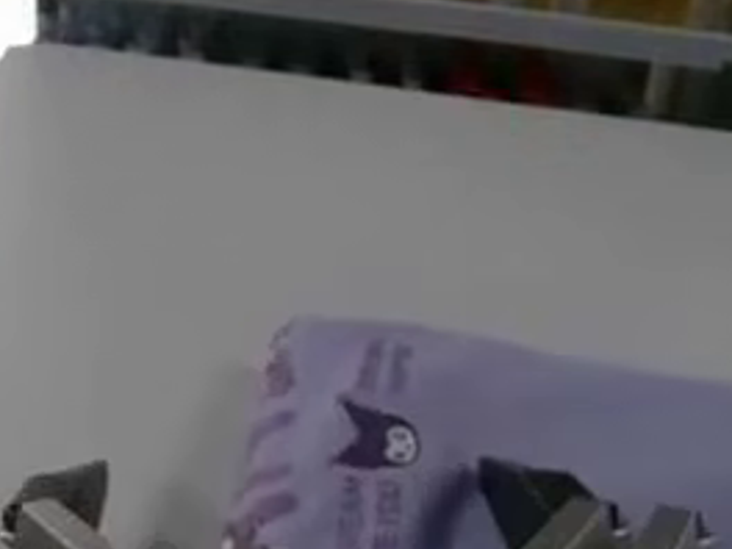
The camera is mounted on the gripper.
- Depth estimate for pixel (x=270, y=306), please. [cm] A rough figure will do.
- I'd estimate 34cm.
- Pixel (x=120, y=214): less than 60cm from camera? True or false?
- true
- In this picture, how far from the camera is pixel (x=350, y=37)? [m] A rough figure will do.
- Roughly 1.30m from the viewpoint.
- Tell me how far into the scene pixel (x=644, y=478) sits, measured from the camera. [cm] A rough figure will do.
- It's roughly 29cm from the lens.
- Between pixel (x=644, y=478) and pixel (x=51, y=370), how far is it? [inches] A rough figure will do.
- 7in
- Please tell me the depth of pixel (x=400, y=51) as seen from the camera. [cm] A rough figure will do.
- 129cm.
